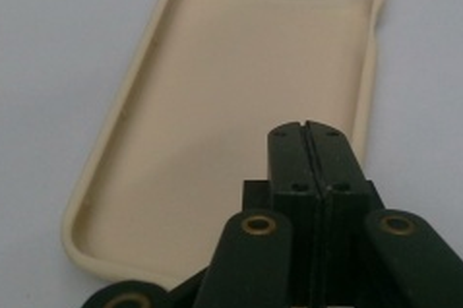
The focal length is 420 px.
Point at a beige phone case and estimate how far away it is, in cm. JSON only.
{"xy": [254, 61], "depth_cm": 15.3}
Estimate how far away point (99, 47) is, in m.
0.16
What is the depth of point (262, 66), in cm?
15.1
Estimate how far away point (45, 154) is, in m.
0.14
